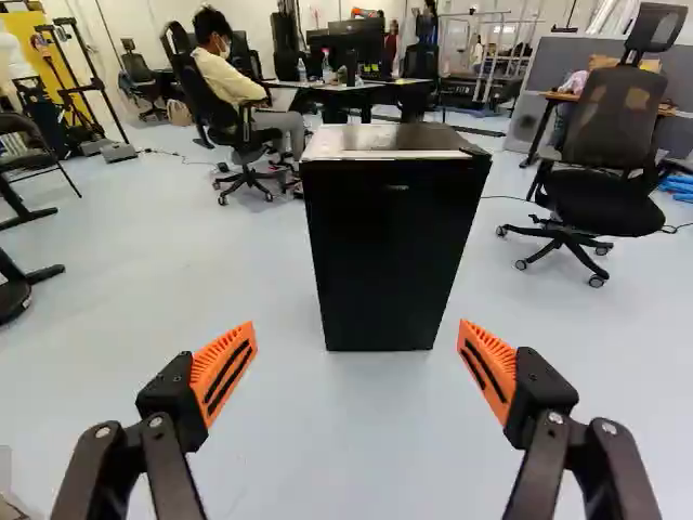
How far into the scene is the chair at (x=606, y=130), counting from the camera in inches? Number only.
51.1

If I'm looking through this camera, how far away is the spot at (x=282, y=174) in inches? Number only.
106.5

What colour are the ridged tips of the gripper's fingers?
Bright orange

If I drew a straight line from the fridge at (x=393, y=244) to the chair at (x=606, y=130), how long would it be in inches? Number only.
57.0

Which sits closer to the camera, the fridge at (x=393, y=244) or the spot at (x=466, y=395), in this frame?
fridge at (x=393, y=244)

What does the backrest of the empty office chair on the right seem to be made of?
It seems to be made of mesh fabric.

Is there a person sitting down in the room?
Yes, a person is sitting on an office chair near a desk.

